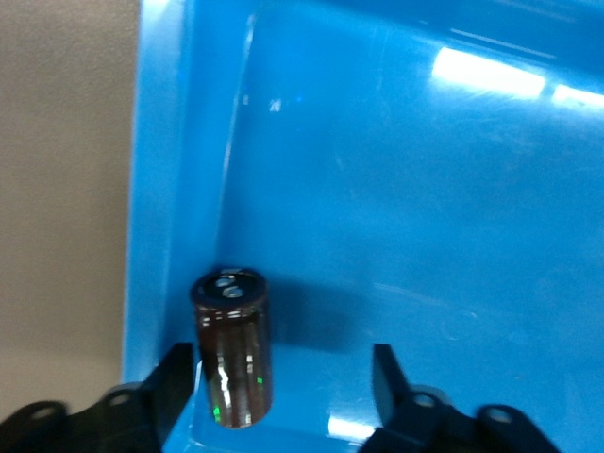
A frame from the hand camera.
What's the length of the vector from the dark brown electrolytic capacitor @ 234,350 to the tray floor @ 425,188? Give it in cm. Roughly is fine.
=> 10 cm
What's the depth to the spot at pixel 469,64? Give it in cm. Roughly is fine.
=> 12 cm
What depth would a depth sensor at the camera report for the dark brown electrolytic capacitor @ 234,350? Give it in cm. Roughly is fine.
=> 14 cm
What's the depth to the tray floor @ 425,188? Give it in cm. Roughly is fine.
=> 14 cm
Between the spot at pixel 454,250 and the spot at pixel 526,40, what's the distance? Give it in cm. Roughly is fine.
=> 8 cm
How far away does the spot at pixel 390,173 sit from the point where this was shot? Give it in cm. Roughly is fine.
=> 14 cm
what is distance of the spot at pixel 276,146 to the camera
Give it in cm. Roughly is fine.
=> 13 cm
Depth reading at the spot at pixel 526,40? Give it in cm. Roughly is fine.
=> 12 cm
